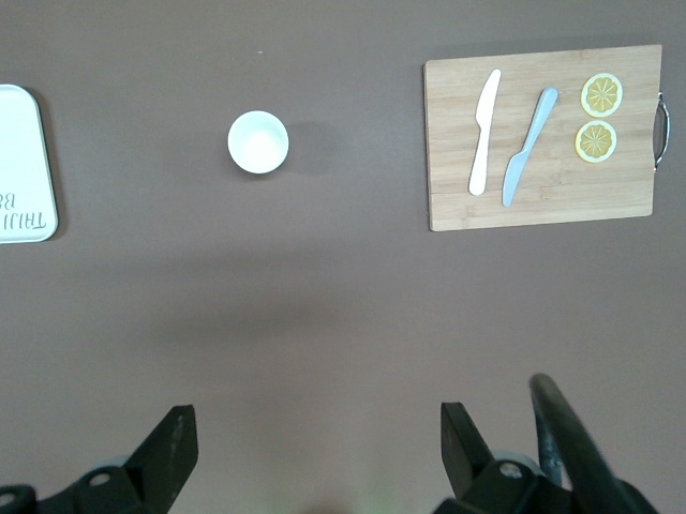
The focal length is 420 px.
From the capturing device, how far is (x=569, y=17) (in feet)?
1.88

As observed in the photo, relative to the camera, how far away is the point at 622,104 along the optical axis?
58.3 cm

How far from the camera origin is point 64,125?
0.59m

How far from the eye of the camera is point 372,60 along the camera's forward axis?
1.904ft

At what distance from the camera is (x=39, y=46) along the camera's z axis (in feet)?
1.88

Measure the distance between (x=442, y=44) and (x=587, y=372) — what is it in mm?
553

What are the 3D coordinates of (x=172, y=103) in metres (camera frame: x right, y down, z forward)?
(-0.248, -0.222, 0.588)

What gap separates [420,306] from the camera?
641mm

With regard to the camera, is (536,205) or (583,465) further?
(536,205)

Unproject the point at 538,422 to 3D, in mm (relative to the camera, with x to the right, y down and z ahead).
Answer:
(63, 54, 135)

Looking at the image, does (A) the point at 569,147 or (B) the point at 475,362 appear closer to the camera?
(A) the point at 569,147

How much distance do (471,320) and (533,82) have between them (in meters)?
0.36

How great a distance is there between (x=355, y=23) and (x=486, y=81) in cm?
19.9

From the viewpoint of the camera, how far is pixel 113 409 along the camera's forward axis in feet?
2.18

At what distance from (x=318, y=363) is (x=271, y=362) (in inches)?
2.93

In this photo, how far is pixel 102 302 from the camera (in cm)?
63.6

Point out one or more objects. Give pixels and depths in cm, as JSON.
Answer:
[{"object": "board", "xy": [542, 205], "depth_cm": 60.7}]
